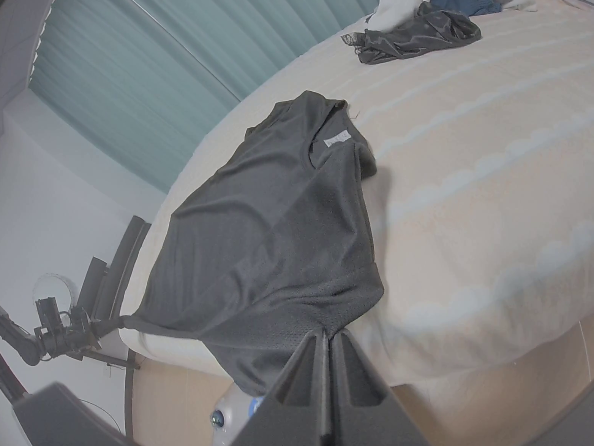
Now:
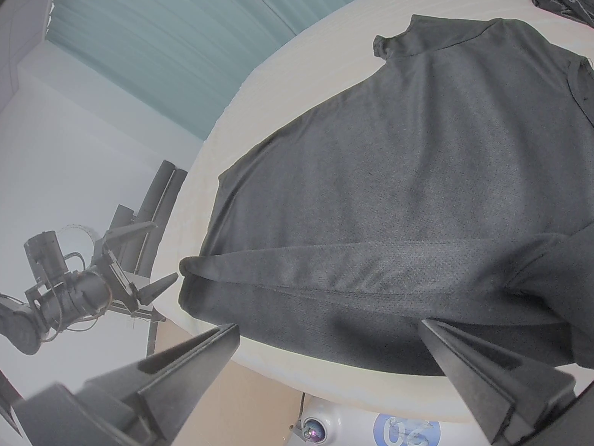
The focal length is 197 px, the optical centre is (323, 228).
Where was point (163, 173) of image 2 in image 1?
[133, 227]
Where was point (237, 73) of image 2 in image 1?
[194, 136]
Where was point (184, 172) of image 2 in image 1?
[149, 226]
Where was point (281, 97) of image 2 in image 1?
[200, 177]
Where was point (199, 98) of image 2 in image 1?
[163, 158]
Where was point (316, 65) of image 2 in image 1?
[221, 151]
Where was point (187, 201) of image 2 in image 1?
[145, 255]
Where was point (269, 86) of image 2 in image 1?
[201, 162]
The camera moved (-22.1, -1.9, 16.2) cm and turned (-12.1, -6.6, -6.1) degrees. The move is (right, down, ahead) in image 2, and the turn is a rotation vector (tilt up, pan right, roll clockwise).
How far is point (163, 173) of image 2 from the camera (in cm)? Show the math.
Match in image 1: (133, 227)
Lens distortion: too large to triangulate
Estimated depth ≈ 171.0 cm
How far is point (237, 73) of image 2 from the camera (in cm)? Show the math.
Match in image 1: (194, 136)
Lens distortion: too large to triangulate
Estimated depth ≈ 136.4 cm
